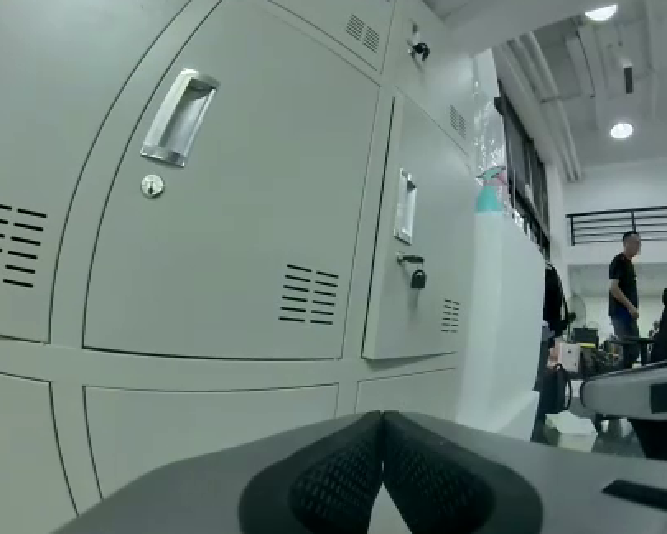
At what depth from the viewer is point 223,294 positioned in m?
0.236

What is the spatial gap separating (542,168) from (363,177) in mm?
8170

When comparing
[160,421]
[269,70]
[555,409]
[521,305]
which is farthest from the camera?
[555,409]

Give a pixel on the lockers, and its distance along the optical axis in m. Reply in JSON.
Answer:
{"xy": [229, 201], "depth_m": 0.245}

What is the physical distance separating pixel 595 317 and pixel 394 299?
7.460m

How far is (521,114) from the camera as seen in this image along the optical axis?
3.918 meters

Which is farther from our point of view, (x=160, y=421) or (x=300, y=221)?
(x=300, y=221)

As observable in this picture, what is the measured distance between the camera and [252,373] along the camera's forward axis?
0.244 m

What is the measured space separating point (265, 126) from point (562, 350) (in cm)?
552.0

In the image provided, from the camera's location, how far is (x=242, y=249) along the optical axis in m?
0.250

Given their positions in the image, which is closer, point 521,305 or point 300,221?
point 300,221

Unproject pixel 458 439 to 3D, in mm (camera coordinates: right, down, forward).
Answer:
(42, 61, 68)

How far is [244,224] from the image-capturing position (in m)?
0.252

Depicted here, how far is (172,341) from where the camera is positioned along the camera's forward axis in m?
0.207

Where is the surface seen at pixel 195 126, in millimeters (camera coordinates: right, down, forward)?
(-140, -140, 226)

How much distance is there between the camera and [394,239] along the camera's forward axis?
366 millimetres

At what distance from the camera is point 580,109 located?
352.3 centimetres

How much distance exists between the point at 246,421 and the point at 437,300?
0.355 meters
